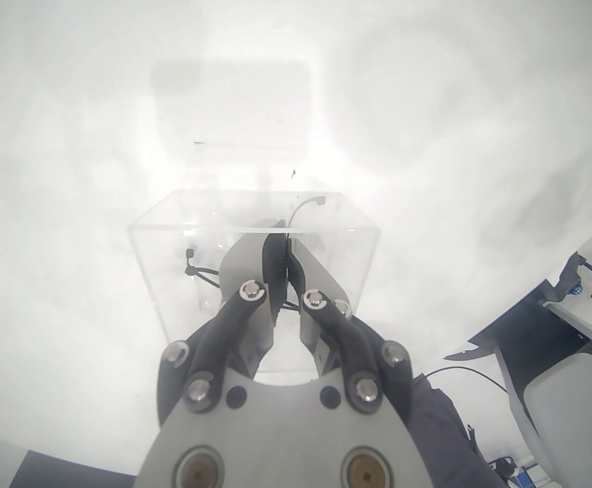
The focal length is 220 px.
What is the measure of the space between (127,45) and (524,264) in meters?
0.28

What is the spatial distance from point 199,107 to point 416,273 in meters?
0.17

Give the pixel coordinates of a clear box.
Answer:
(152, 259)

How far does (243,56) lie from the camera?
3.52 inches

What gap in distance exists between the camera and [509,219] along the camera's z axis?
0.14m

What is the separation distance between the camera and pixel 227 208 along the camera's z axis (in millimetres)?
122

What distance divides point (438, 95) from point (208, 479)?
0.543 feet

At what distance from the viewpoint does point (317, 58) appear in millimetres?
92

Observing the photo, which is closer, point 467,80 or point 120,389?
point 467,80

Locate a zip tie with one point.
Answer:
(319,201)

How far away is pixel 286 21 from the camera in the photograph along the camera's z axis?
84 mm

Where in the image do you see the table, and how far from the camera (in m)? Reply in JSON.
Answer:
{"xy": [416, 137], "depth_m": 0.110}

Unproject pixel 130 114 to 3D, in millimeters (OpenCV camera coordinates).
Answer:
(-72, -59, 96)

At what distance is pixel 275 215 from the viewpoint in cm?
12.6

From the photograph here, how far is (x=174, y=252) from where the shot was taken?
132 mm

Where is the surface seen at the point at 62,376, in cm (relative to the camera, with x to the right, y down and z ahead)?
(-20.8, 12.3, 18.5)

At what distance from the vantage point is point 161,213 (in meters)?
0.12

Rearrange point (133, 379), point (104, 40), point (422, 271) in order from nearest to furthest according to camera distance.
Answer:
point (104, 40) < point (422, 271) < point (133, 379)

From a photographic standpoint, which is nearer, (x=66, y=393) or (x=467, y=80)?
(x=467, y=80)

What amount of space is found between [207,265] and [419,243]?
13.7 cm
